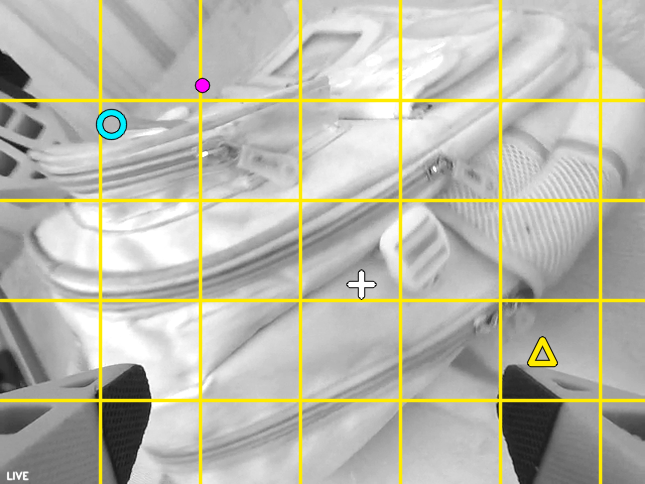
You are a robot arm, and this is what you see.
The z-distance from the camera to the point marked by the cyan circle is 27 inches.
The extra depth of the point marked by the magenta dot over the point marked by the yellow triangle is 14 inches.
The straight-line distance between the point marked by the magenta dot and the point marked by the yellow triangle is 23 inches.
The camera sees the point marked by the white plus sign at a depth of 7 inches.
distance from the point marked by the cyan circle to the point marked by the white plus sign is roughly 27 inches
